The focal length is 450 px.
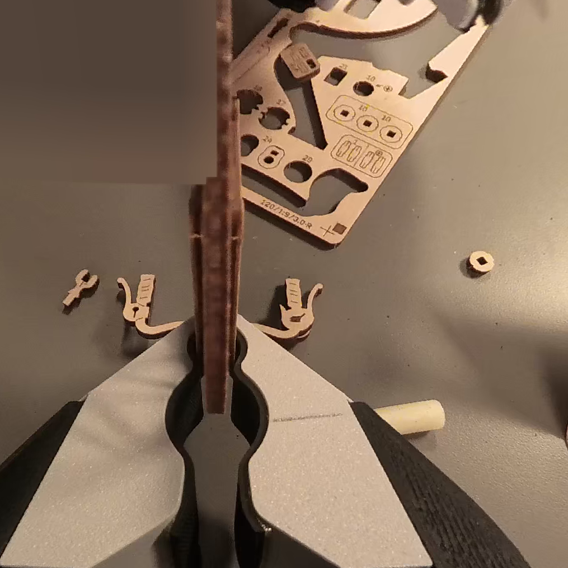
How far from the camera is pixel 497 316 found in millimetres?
179

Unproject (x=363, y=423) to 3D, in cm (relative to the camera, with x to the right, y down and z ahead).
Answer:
(1.5, 2.9, 9.0)

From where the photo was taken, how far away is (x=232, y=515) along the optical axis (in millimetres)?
131

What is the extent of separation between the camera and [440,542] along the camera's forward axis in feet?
0.218

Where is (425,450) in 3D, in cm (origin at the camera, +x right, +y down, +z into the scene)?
(4.6, 5.6, 15.0)

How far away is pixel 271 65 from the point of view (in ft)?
0.758

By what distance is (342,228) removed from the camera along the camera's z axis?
188mm

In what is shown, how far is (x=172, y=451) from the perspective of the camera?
0.255ft

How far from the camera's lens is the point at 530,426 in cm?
15.8

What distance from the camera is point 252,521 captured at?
66 millimetres

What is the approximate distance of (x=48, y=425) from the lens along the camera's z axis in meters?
0.081
